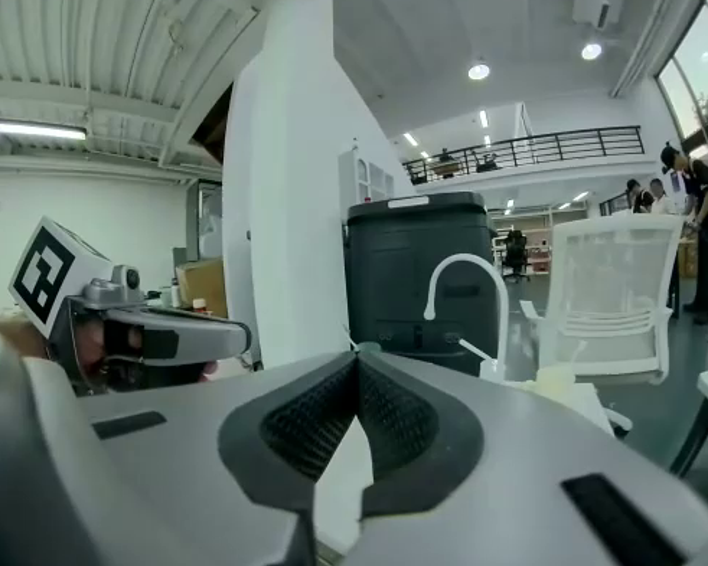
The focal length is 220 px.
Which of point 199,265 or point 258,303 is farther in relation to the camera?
point 199,265

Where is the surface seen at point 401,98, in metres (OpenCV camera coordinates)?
(1.207, -4.676, 4.276)

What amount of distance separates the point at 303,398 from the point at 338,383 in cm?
2.4

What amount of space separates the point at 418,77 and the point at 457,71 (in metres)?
0.930

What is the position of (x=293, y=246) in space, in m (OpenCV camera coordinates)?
(-0.168, -0.097, 0.583)

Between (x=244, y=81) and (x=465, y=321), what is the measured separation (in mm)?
2065

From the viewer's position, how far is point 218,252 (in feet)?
6.464

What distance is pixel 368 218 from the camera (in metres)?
0.718

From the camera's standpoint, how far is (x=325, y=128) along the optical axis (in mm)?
645

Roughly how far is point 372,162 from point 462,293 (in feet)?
7.460

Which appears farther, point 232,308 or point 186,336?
point 232,308

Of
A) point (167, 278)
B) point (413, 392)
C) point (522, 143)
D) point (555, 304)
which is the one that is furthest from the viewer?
point (522, 143)

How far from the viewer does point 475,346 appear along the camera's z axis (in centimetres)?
67.5

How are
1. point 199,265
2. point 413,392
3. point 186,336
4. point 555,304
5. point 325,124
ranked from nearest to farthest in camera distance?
1. point 413,392
2. point 186,336
3. point 555,304
4. point 325,124
5. point 199,265

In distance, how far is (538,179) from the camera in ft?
12.270

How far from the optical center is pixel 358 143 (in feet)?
7.056

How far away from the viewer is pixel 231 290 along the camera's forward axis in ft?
4.378

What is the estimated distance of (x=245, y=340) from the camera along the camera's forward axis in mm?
166

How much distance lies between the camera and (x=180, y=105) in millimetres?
1345

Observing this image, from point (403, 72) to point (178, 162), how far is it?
5.017 metres

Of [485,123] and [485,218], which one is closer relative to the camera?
[485,218]

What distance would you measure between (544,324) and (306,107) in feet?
3.554

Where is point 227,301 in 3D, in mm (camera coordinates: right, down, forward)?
(-848, 145, 1366)
